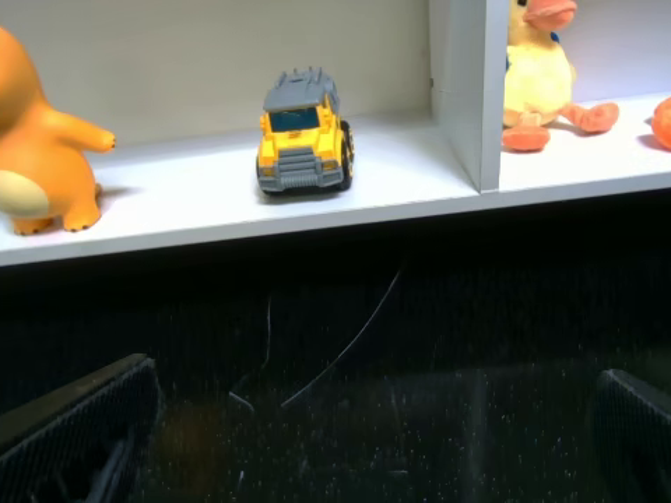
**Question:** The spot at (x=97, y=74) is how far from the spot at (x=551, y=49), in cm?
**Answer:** about 40.1 cm

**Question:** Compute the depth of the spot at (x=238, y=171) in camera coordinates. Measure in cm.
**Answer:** about 37.5 cm

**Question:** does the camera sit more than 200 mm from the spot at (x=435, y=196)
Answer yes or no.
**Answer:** yes

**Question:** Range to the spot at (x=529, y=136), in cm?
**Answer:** about 31.8 cm

